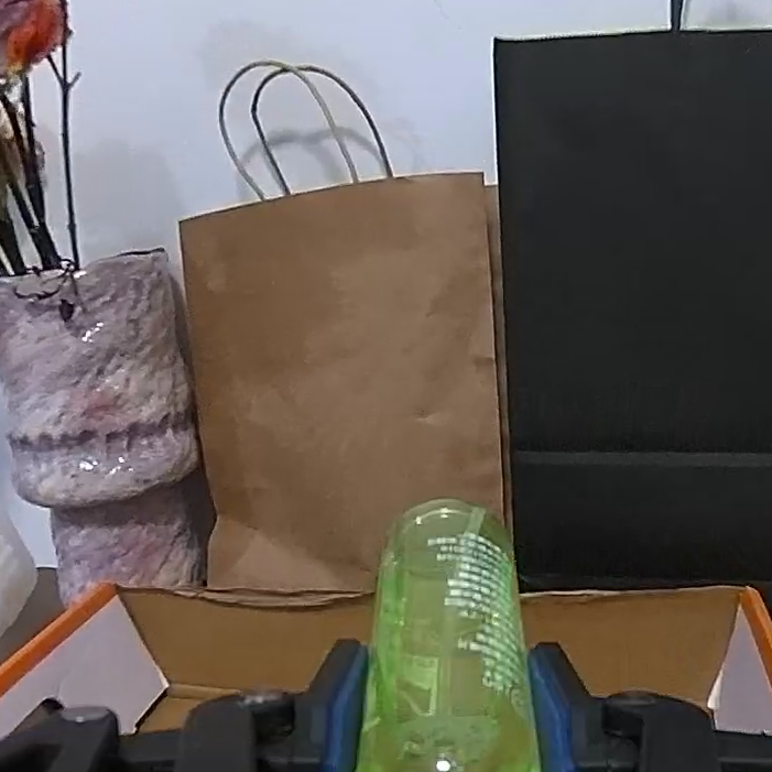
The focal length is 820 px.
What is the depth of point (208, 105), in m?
0.493
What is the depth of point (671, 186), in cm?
34.0
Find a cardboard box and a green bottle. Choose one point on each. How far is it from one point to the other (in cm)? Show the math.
Cardboard box: at (699, 643), depth ≈ 36.3 cm
Green bottle: at (448, 688), depth ≈ 12.1 cm
Difference in the image plane ≈ 12.6 cm
Depth difference = 36.3 − 12.1 = 24.2 cm
Distance = √(difference in the image plane² + depth difference²) = √(12.6² + 24.2²) = 27.3 cm
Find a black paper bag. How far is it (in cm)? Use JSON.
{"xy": [761, 240], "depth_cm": 33.4}
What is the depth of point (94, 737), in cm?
8.3
